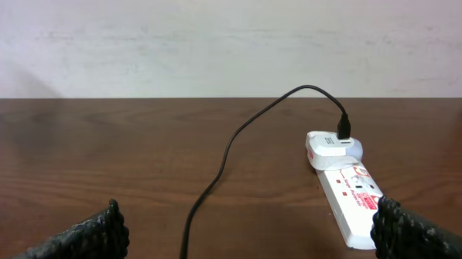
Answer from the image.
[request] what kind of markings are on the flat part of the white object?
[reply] red or pink printed markings
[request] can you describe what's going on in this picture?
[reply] a white device with a long flat body sits on a brown wooden surface, with a black cable plugged into its top end. the cable curves away across the surface toward the bottom of the view. there's a plain pale wall behind, and dark gripper fingers poke in at both lower corners.
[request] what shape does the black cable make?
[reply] a long curve that arches over at the top
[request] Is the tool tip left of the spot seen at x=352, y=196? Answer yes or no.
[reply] yes
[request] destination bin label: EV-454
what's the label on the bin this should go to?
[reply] EV-454
